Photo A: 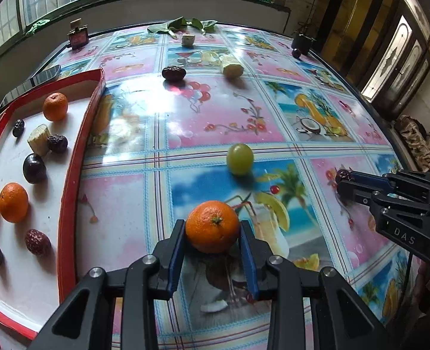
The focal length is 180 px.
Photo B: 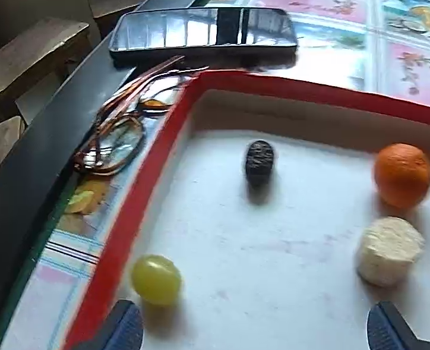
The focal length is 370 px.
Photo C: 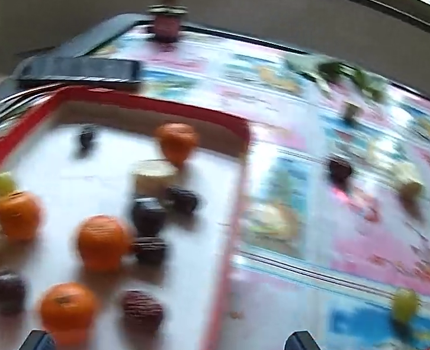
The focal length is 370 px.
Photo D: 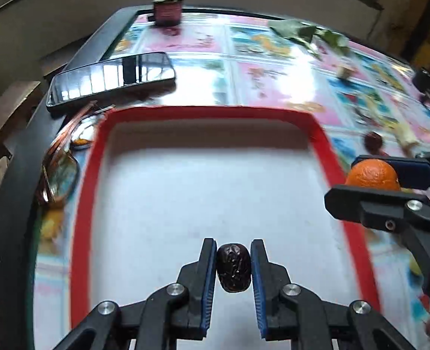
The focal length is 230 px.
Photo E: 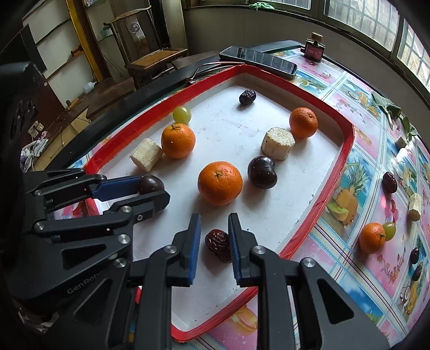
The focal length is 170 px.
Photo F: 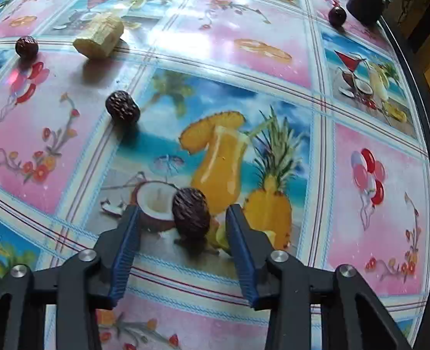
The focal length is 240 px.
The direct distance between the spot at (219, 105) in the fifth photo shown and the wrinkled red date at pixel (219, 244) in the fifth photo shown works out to 177 mm.
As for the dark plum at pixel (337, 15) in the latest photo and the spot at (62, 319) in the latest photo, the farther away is the dark plum at pixel (337, 15) in the latest photo.
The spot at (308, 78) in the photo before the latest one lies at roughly 258 mm from the camera.
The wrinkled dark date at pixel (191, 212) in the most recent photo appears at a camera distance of 119 mm.
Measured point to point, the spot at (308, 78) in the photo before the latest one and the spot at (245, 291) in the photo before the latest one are 374 mm apart.
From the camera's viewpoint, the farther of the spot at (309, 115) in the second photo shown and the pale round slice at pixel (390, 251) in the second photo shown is the spot at (309, 115) in the second photo shown.
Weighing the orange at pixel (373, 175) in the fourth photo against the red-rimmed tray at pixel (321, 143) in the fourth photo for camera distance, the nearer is the orange.
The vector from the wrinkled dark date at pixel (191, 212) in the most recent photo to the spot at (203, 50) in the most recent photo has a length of 132 mm.
